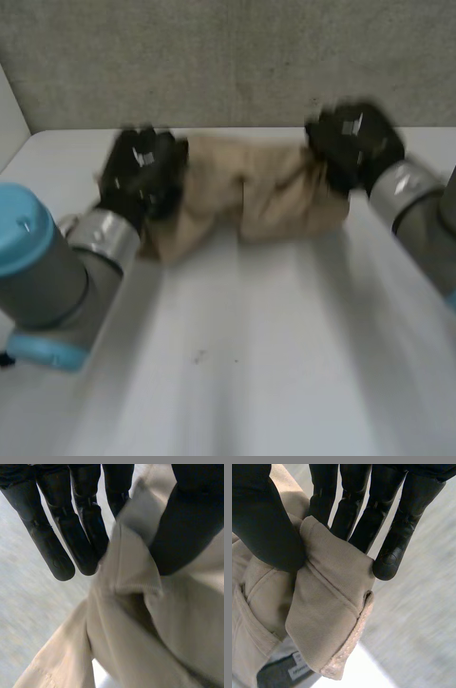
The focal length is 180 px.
- the spot at pixel (353,660) distance to camera (cm): 57
- the spot at pixel (407,582) distance from the spot at pixel (353,660) (cm): 29
- depth of the spot at pixel (419,601) (cm): 57
- the spot at pixel (393,630) distance to camera (cm): 58
